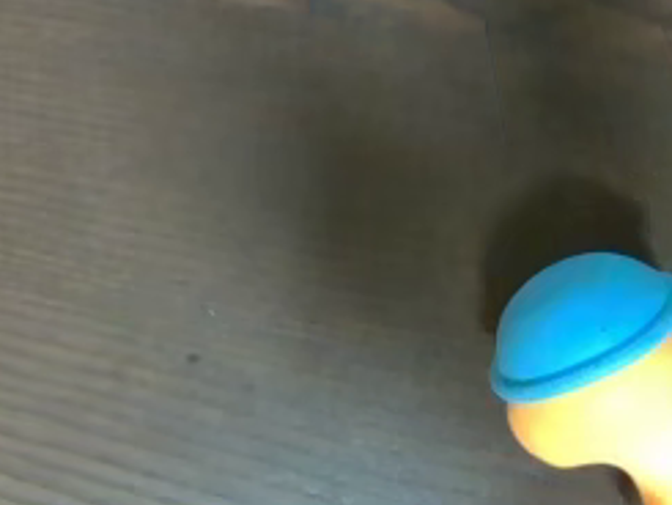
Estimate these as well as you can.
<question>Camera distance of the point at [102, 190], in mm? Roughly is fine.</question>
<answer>About 287 mm.</answer>
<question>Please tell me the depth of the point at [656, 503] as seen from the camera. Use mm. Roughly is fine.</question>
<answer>About 219 mm.</answer>
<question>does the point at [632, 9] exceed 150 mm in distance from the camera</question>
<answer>Yep.</answer>
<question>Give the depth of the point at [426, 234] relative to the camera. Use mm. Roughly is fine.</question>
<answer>About 273 mm.</answer>
